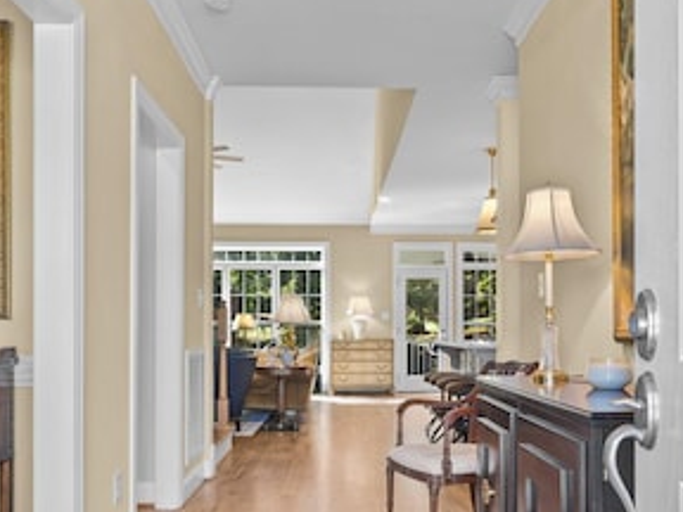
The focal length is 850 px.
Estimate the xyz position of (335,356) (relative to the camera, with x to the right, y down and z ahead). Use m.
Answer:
(-0.08, 1.50, 12.53)

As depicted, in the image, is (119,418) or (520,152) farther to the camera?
(520,152)

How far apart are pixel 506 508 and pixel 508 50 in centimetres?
314

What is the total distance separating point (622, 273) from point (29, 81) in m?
2.41

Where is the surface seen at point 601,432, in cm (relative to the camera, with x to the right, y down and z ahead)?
(54, 37, 172)

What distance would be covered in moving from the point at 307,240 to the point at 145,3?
8958 mm

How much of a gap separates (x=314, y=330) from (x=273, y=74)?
770 cm

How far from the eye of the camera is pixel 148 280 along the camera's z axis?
15.6ft

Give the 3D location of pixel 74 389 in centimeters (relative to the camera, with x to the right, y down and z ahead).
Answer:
(-88, 45, 284)

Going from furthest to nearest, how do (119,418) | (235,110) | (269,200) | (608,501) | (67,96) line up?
(269,200)
(235,110)
(119,418)
(67,96)
(608,501)

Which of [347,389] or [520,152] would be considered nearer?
[520,152]

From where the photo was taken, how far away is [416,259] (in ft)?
42.4

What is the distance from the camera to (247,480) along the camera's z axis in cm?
534

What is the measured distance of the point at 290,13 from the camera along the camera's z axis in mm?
4385

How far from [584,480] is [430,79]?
159 inches

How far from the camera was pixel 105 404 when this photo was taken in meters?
3.31

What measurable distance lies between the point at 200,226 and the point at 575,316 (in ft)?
8.98

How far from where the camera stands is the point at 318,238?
42.2ft

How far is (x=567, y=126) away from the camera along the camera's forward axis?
3.57m

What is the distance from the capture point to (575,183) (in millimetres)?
3457

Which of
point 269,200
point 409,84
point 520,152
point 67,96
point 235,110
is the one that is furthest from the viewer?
point 269,200

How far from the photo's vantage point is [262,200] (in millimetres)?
11698

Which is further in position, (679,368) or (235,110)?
(235,110)
